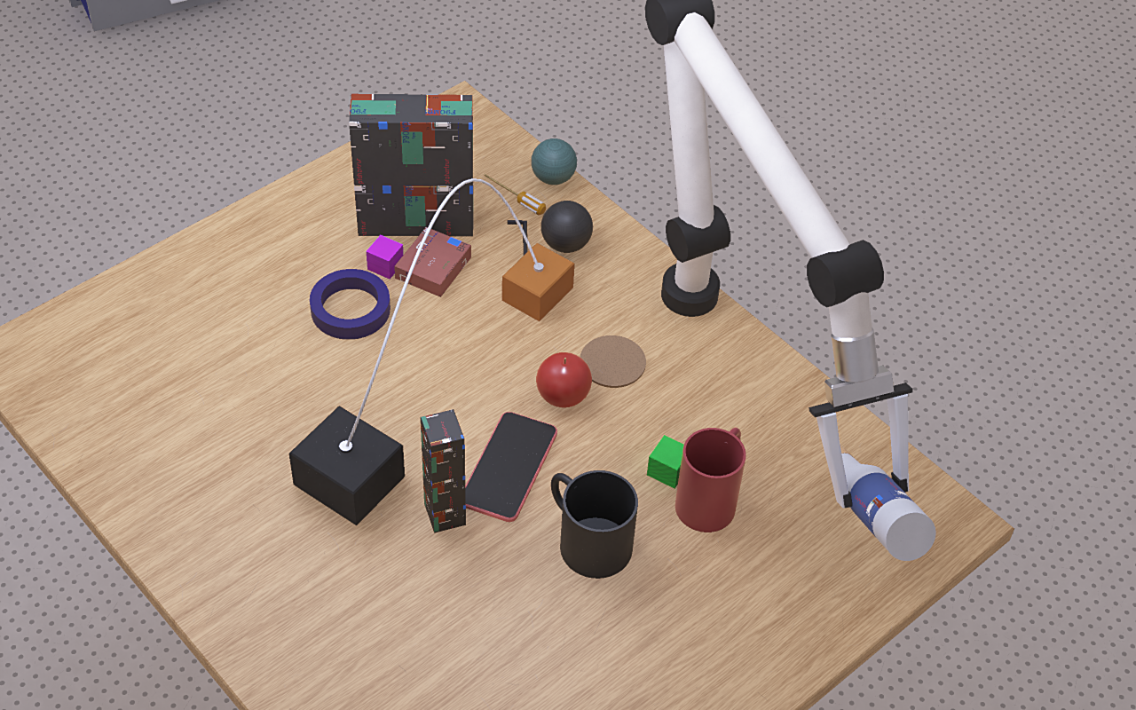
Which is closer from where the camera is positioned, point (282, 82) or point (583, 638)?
point (583, 638)

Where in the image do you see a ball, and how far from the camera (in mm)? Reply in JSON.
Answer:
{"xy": [554, 161], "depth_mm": 2413}

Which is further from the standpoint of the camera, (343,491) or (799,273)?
(799,273)

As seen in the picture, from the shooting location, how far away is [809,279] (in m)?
1.932

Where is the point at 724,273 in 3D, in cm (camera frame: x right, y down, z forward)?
(31.3, -16.2, 339.2)

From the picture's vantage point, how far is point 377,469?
80.24 inches

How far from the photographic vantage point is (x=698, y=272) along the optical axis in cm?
225.9

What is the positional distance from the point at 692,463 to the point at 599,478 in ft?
0.433

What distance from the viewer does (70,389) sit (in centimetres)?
218.5

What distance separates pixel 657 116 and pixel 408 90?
0.546m

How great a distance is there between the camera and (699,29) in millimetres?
2036

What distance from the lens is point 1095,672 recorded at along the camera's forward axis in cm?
283.3

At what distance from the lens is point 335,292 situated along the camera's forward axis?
90.96 inches

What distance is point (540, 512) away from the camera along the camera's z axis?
2088 millimetres

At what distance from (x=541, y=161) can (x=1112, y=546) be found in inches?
51.52

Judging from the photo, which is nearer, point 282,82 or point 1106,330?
point 1106,330

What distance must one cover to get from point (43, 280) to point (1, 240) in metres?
0.145

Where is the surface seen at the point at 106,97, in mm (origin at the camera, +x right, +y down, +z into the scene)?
(-997, -556, 3662)
